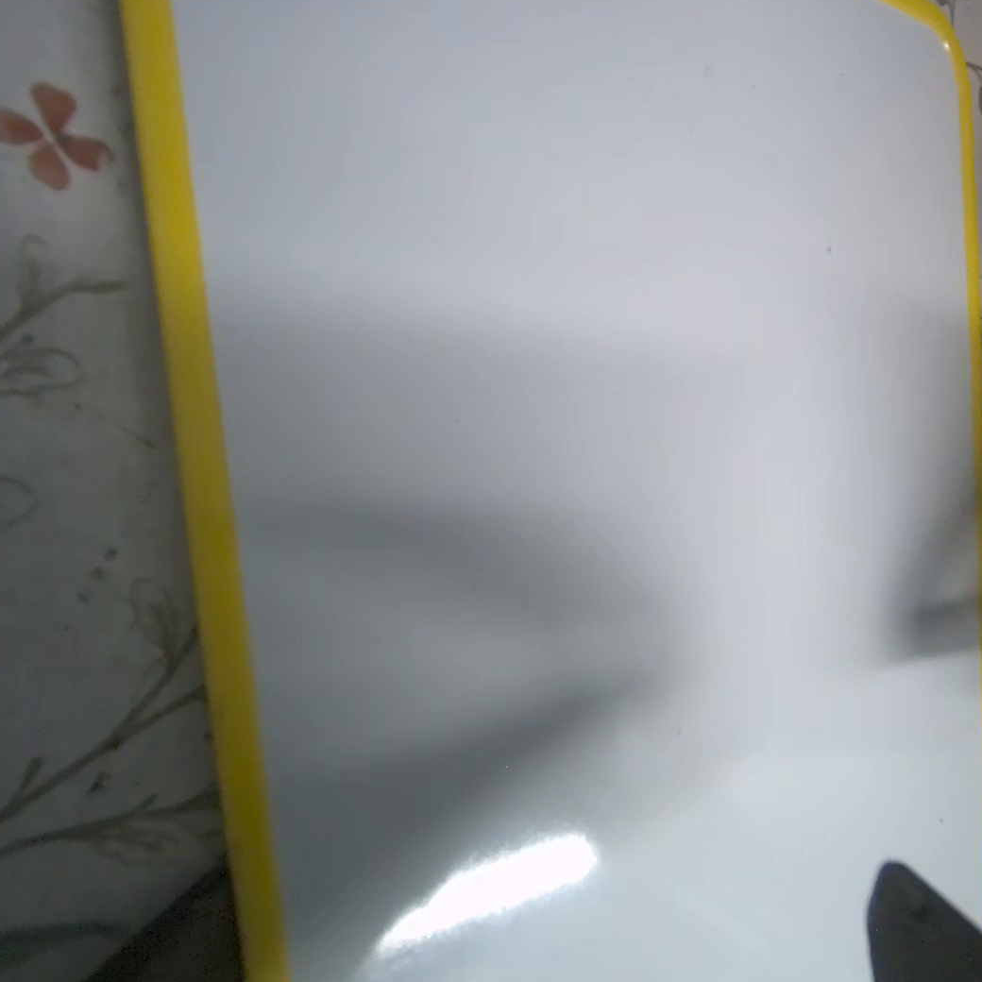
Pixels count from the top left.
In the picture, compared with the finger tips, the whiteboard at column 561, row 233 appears higher.
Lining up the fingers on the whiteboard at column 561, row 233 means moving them 0 cm right and 8 cm up.
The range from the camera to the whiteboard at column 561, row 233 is 12 cm.
